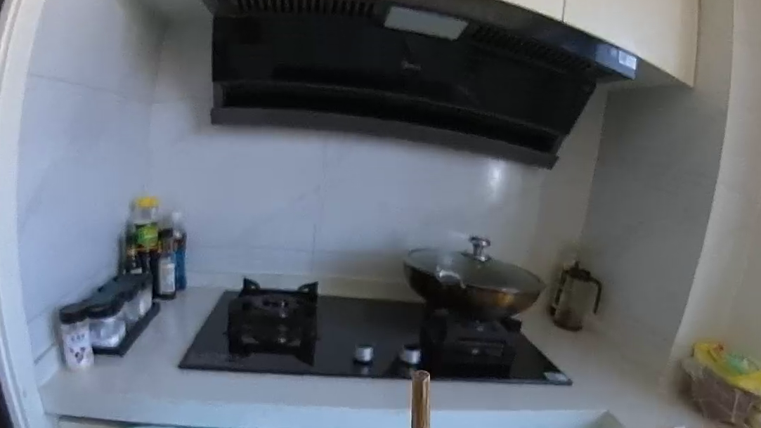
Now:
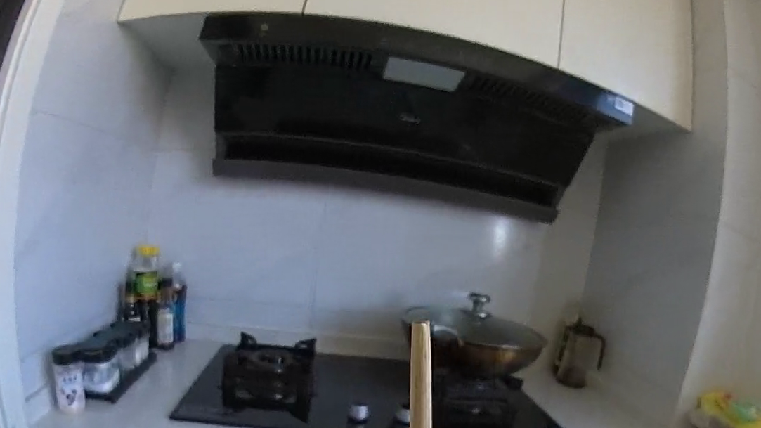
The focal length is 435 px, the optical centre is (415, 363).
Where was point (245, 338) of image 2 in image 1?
[248, 283]
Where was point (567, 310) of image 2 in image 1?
[564, 254]
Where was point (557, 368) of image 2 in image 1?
[554, 310]
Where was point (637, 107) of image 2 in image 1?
[640, 62]
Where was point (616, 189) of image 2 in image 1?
[616, 138]
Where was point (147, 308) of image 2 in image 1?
[148, 258]
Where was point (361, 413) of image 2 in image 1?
[366, 355]
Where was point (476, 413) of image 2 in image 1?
[476, 354]
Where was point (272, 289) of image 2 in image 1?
[273, 234]
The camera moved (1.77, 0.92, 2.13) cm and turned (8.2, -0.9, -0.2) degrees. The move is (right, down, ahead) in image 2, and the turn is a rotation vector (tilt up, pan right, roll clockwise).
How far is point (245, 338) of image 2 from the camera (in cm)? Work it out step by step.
Same point in image 1: (248, 283)
Lens distortion: too large to triangulate
Depth by eye ≈ 90.9 cm
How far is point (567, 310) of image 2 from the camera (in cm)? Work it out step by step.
Same point in image 1: (564, 254)
Lens distortion: too large to triangulate
Depth by eye ≈ 125.0 cm
